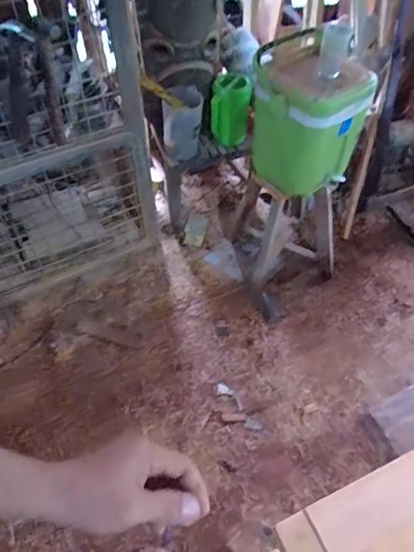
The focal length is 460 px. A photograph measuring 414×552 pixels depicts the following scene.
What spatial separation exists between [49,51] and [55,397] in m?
1.117

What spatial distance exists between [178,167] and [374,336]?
93.3 cm

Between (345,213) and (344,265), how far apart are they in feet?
0.718

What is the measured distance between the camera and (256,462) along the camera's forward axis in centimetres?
142.9

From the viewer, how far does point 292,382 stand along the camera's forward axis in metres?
1.584

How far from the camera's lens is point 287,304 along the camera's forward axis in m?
1.752

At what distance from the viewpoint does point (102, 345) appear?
168.0 cm

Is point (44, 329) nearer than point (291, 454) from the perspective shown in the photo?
No

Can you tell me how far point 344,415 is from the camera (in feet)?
4.935

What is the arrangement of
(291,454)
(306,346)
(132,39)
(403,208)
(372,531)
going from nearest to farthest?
1. (372,531)
2. (132,39)
3. (291,454)
4. (306,346)
5. (403,208)

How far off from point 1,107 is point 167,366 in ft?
3.147

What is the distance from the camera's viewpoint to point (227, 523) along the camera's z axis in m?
1.333

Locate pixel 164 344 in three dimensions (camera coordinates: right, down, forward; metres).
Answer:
(-0.151, 0.247, 1.670)

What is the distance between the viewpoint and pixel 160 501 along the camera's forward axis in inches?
15.94

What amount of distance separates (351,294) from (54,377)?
113.7cm

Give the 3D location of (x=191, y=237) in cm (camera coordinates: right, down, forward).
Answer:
(-6.8, -16.6, 198.0)

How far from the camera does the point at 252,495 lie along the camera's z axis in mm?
1372

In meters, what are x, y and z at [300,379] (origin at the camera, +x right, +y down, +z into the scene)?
(0.321, 0.356, 1.589)

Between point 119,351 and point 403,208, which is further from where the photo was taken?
point 403,208

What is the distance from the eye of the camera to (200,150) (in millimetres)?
1653

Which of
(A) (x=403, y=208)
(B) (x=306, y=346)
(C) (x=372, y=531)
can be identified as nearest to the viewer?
(C) (x=372, y=531)

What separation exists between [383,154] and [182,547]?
1.641 metres

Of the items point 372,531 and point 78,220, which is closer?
point 372,531
